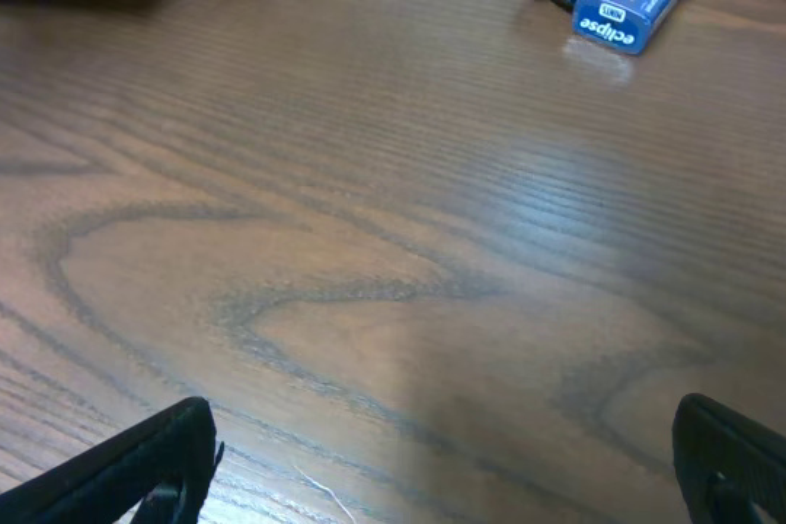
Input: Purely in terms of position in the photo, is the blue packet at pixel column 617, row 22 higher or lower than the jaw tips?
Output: Higher.
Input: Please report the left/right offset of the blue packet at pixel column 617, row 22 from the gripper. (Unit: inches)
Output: Right by 3.5 inches.
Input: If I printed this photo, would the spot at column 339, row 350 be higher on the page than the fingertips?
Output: Yes.
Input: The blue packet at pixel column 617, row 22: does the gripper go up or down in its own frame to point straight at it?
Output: Up.
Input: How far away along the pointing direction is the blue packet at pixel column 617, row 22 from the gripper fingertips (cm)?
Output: 18.9 centimetres.
